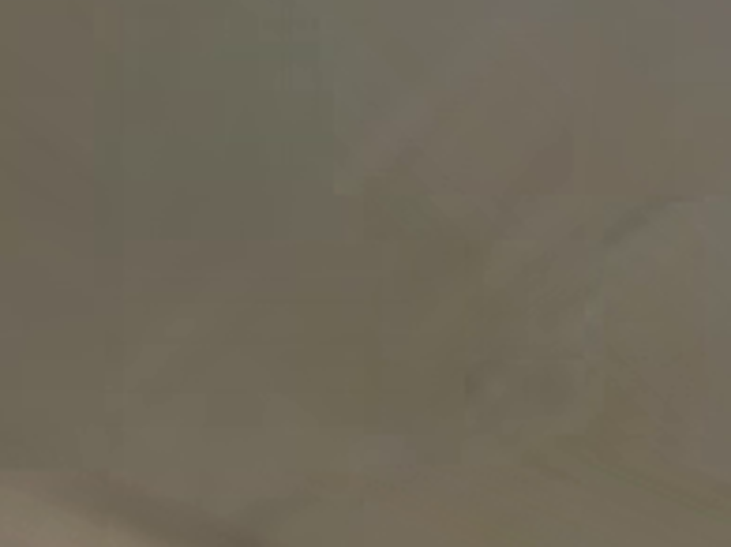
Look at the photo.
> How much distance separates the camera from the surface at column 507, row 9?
About 46.5 cm.
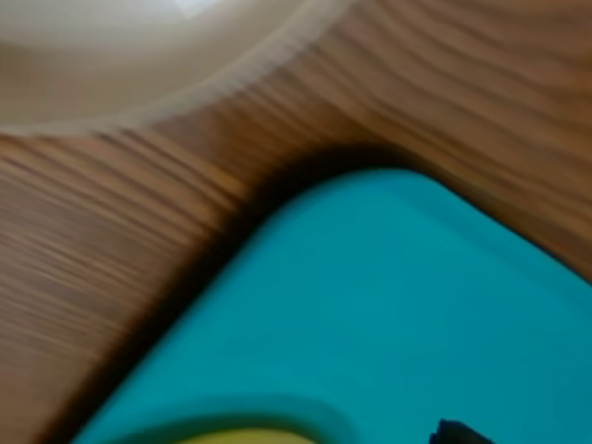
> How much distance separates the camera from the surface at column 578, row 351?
About 37.4 cm.
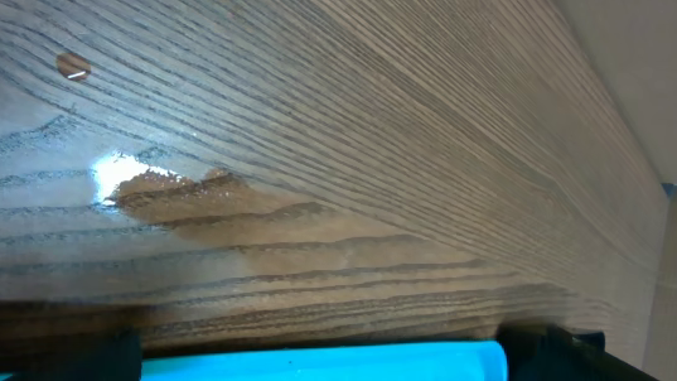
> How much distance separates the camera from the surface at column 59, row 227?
About 13.5 cm.
